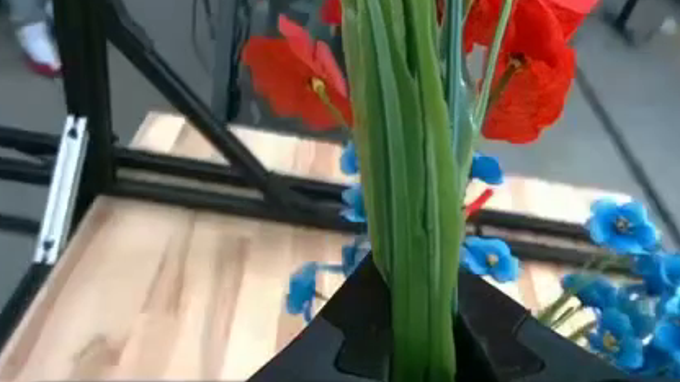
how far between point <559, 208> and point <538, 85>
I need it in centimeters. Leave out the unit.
73

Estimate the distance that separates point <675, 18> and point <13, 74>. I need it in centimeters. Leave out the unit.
517

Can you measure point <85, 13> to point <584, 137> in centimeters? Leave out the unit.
274

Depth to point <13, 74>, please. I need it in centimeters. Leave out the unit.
230

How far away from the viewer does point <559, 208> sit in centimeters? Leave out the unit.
78

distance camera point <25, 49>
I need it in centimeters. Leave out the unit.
237

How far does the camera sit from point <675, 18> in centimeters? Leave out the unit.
468

